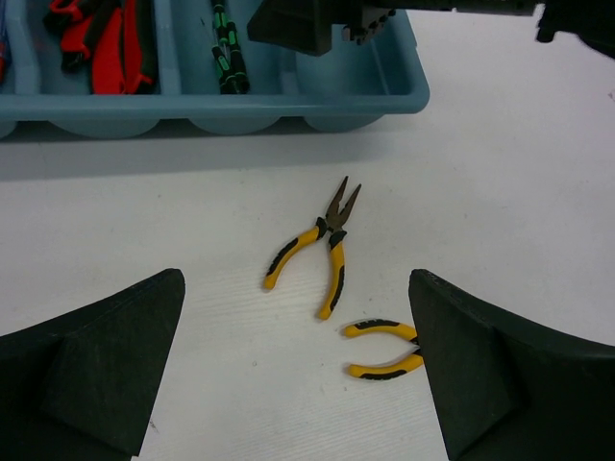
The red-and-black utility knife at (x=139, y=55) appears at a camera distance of 0.359 m.
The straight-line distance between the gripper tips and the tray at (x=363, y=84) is 0.363 m.
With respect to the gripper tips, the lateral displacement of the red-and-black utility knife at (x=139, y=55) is 0.158 m to the left.
